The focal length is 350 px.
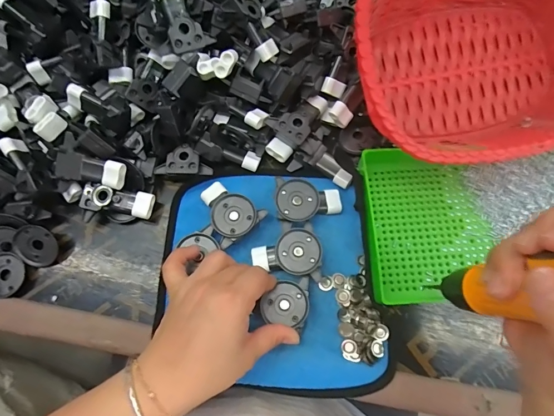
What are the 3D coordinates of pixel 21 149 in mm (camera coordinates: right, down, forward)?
(-252, -58, 350)

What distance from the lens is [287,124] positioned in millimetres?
356

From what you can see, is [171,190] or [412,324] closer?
[412,324]

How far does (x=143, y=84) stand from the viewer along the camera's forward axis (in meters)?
0.376

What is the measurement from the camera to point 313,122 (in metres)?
0.377

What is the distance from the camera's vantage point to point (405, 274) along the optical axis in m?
0.339

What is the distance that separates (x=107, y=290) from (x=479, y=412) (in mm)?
357

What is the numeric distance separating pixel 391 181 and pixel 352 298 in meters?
0.126

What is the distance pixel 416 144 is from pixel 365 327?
0.169 meters

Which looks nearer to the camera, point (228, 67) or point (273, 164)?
point (228, 67)

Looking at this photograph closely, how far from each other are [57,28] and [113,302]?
304 mm

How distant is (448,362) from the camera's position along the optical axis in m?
0.331

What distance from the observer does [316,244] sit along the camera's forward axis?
33.5 centimetres

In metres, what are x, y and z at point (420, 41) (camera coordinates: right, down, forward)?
(0.143, -0.166, 0.355)

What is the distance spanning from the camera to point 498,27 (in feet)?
1.224

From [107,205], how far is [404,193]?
0.977 feet

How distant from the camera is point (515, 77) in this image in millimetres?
373

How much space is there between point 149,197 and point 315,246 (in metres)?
0.173

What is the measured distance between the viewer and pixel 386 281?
0.337 metres

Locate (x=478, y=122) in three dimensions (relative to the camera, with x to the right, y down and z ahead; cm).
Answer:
(20.7, -8.8, 36.4)
